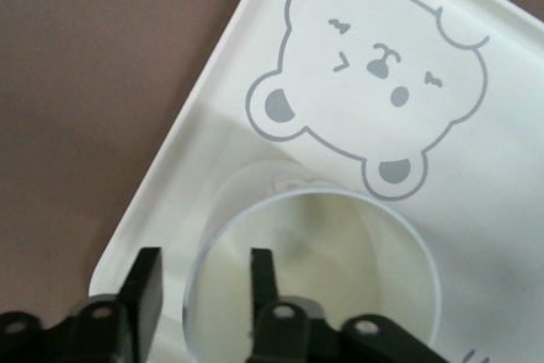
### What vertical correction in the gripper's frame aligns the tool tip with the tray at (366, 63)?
up 8.0 centimeters

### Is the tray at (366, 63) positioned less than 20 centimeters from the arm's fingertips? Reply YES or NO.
YES

